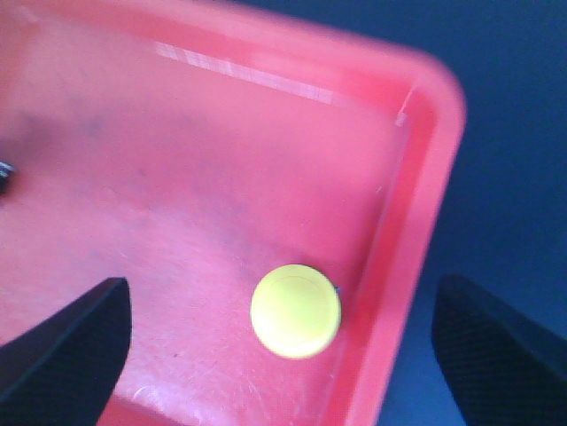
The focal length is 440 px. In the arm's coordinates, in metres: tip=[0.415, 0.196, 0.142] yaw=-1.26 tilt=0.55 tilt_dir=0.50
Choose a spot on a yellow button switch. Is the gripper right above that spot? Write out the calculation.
Yellow button switch: pixel (296, 305)
Where the gripper would land: (298, 296)
Error right in the picture ≈ -0.001 m
Error up in the picture ≈ -0.004 m
Picture right, in the arm's axes = (cos(yaw), sin(yaw)) = (cos(-1.26), sin(-1.26)) = (0.306, -0.952)
Picture up, in the arm's axes = (-sin(yaw), cos(yaw)) = (0.952, 0.306)
Move = error right × picture right + error up × picture up = -0.001 × (0.306, -0.952) + (-0.004) × (0.952, 0.306) = (-0.004, 0.000) m
New position = tip + move = (0.415, 0.196) + (-0.004, 0.000) = (0.411, 0.196) m
Length of the move = √((-0.004)² + 0.000²) = 0.004 m
Lined up (within 0.02 m)? 0.004 < 0.02, so yes
